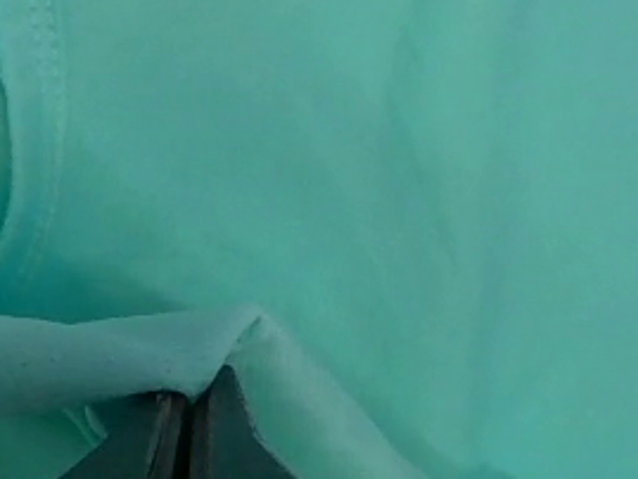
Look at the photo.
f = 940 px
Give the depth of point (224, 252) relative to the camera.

roughly 8.2 in

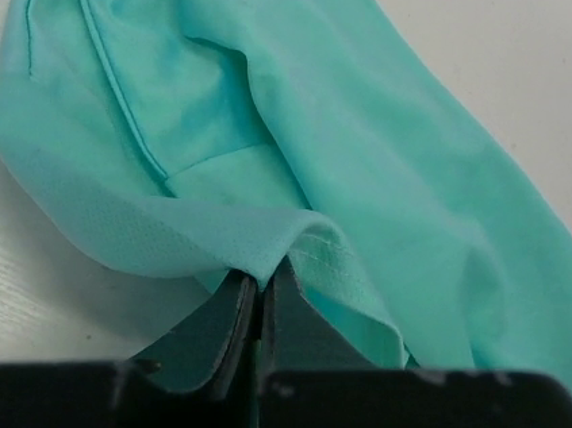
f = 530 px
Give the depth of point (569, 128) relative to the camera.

roughly 17.2 in

